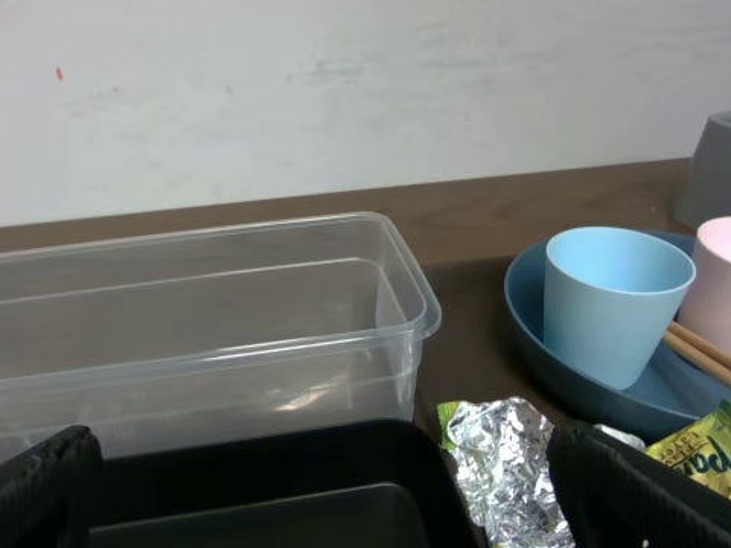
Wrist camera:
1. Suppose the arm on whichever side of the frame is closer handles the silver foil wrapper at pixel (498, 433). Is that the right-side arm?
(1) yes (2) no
1
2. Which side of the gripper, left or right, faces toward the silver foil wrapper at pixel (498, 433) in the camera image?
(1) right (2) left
1
